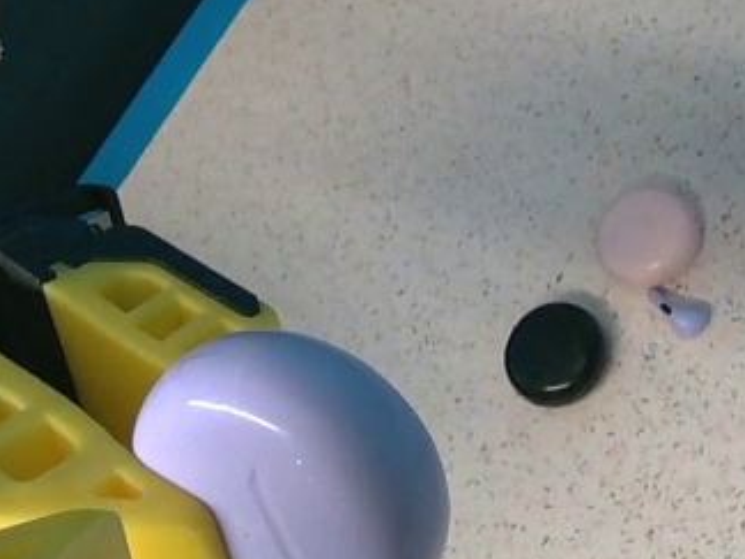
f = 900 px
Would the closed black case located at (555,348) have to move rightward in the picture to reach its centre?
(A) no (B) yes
(A) no
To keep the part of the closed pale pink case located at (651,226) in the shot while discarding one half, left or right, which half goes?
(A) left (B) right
(A) left
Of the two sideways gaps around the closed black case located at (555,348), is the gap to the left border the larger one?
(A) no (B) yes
(B) yes
